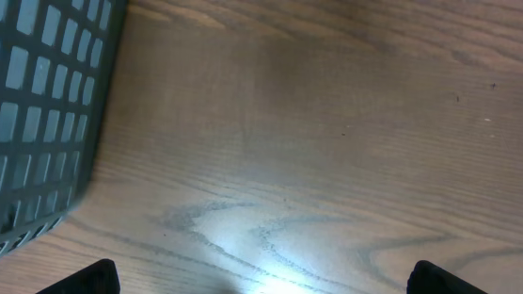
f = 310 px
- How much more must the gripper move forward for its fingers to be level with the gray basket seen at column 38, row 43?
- Roughly 156 millimetres.
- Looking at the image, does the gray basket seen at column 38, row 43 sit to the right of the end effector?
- no
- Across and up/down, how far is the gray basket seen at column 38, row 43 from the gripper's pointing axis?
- Left 154 millimetres, then up 59 millimetres.
